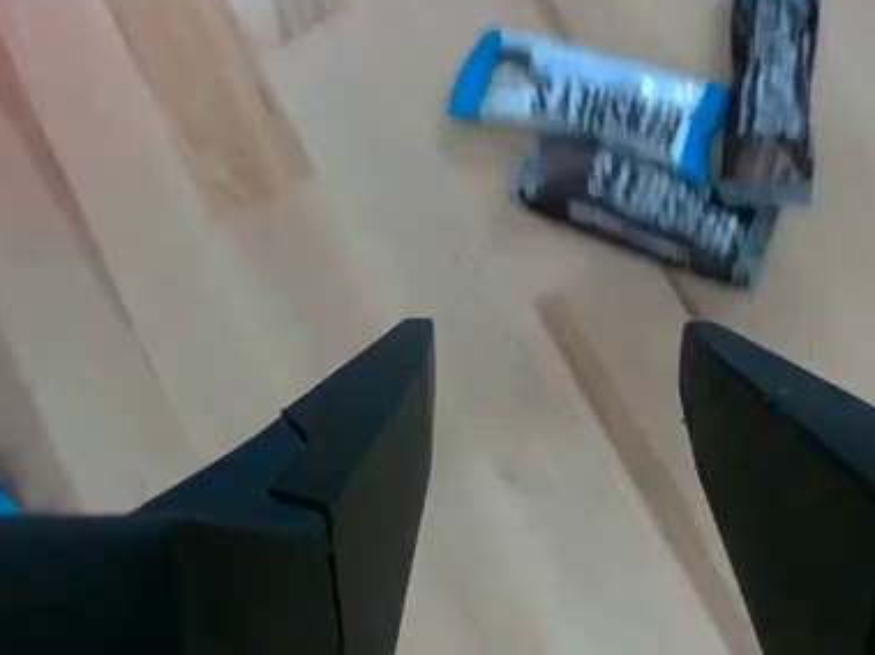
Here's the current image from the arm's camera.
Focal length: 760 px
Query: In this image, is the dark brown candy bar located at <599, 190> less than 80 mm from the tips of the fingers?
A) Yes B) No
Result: B
